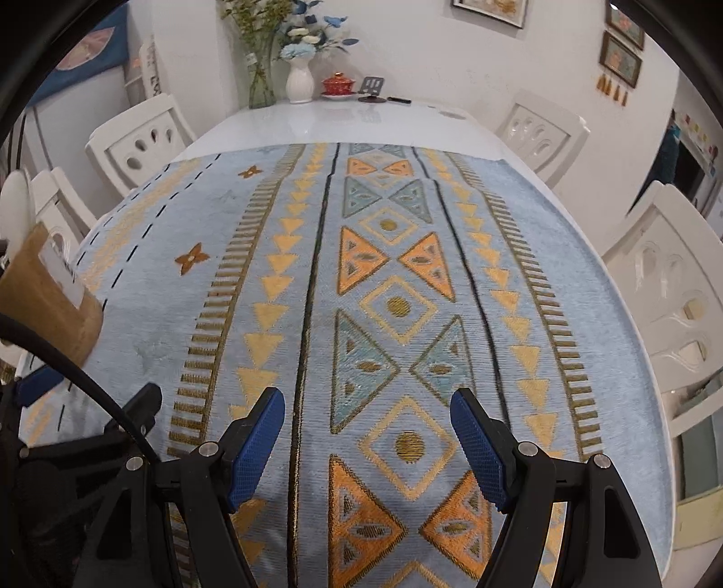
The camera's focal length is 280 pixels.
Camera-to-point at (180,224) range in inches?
Around 10.5 in.
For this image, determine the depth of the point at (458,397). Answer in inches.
Maybe 4.2 in.
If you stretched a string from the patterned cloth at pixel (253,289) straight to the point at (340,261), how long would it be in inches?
3.0 in or so.
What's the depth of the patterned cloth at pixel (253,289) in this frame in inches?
Close to 8.3 in.
